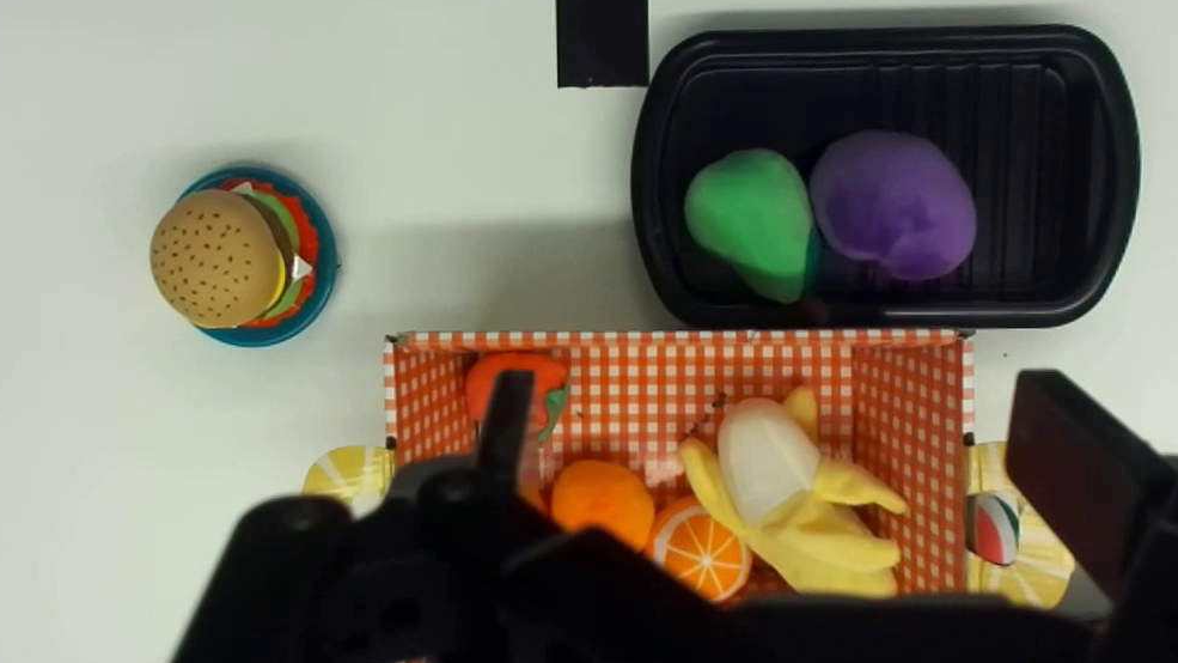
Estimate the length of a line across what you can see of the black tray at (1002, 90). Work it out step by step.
Actual span: about 25.9 cm
Opposite edges: (631, 183), (1138, 174)
Span in pixels = sqrt((1138 - 631)^2 + (183 - 174)^2) = 507 px
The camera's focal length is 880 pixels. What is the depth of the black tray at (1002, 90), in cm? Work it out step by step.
Depth = focal length * actual span / span in pixels = 880 * 25.9 / 507 = 45.0 cm
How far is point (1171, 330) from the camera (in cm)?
48.6
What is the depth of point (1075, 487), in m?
0.14
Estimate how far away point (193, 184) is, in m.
0.49
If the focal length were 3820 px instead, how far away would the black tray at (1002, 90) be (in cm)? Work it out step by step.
Depth = focal length * actual span / span in pixels = 3820 * 25.9 / 507 = 195.1 cm
